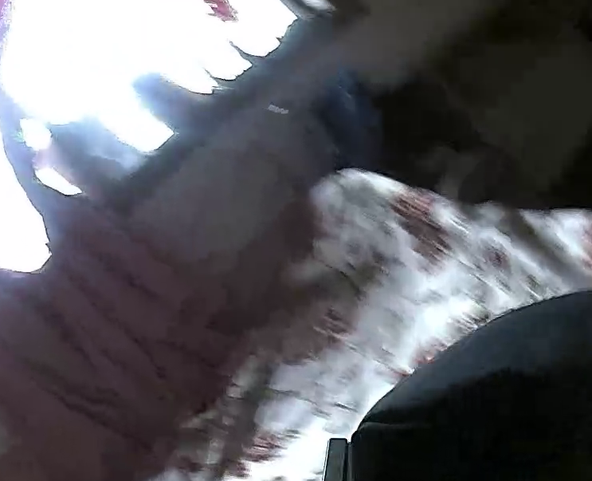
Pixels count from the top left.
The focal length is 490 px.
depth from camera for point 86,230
107.6 centimeters

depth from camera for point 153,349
105.0 centimeters

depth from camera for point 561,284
38.1 centimeters

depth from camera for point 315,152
125.3 centimeters

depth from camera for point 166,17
129.7 centimeters

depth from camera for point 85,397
101.8 centimeters

